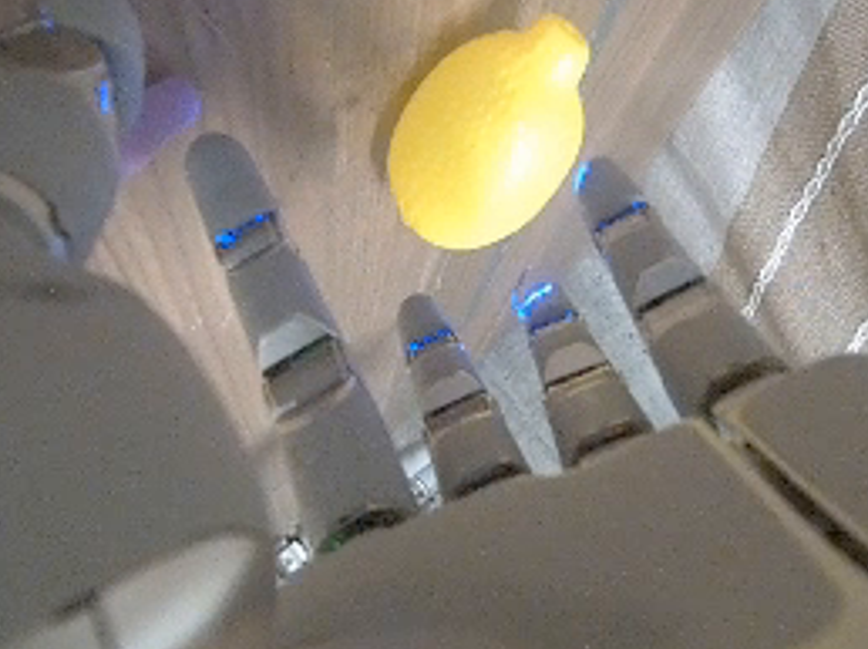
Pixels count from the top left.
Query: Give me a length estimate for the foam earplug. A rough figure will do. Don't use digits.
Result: eight centimetres
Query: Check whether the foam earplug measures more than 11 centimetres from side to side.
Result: no
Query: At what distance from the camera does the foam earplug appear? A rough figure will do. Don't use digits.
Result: twenty-three centimetres
